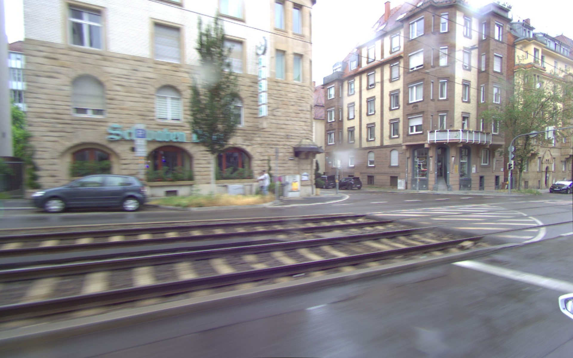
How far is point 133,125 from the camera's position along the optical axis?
13867 millimetres

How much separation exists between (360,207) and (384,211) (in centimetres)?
269

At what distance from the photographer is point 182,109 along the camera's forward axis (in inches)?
675

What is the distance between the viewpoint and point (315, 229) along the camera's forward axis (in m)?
8.72

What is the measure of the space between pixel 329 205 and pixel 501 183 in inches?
1197

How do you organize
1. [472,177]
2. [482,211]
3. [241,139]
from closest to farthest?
[482,211] < [241,139] < [472,177]

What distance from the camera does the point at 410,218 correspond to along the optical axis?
10.1 m

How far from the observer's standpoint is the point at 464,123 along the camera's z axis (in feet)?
104

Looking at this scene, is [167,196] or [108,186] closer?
[108,186]

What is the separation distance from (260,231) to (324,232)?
1744mm

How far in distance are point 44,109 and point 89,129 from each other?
76.5 inches

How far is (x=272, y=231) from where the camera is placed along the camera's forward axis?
8.13 meters

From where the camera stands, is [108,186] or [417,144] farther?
[417,144]

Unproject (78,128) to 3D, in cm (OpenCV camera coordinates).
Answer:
(-1048, -253, 1467)

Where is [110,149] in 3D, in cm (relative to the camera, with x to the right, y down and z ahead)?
(-951, -163, 1565)

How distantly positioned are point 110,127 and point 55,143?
96.3 inches

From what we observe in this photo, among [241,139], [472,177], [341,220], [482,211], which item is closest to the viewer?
[341,220]

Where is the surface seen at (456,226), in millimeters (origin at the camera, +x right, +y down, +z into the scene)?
(4945, 1291, 8640)

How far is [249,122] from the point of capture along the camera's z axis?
19189 millimetres

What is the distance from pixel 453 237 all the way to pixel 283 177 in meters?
13.6

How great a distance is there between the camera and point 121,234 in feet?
24.8

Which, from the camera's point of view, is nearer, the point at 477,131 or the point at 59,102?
the point at 59,102

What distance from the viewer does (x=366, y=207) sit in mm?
13924
